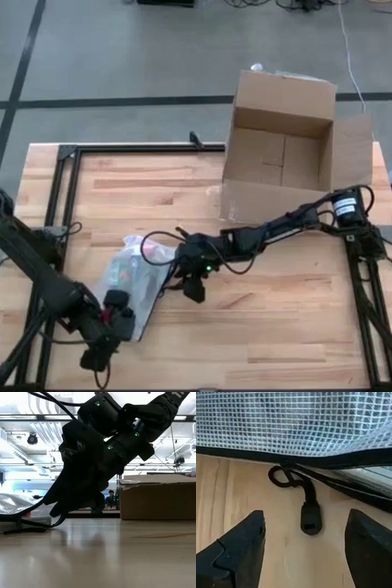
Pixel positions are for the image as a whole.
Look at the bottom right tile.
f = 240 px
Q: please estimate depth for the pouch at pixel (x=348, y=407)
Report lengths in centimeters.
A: 11.6
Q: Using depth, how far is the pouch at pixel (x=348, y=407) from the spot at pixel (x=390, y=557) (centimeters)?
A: 7.6
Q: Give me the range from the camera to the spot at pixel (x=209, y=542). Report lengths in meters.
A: 0.179
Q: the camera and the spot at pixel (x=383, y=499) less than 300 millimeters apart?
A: Yes.
